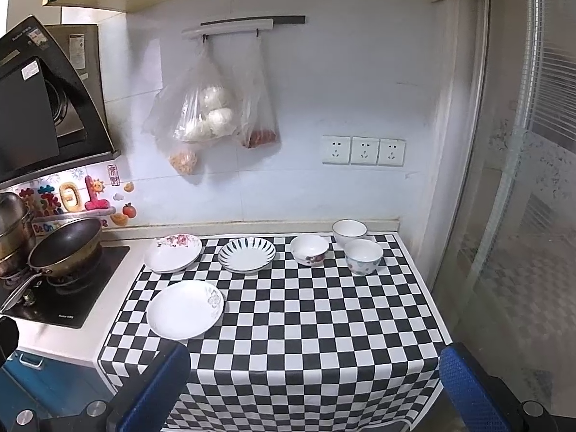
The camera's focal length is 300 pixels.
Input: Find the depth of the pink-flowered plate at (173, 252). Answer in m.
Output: 0.851m or so.
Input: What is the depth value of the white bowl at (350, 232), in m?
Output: It's roughly 0.899m from the lens.
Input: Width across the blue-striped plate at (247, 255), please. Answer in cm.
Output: Close to 16.8cm.
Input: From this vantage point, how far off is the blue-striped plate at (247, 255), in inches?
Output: The camera is 33.4in from the blue-striped plate at (247, 255).
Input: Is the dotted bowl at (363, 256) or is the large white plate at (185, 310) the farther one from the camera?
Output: That would be the dotted bowl.
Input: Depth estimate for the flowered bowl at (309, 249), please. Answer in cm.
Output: I'd estimate 86.8cm.
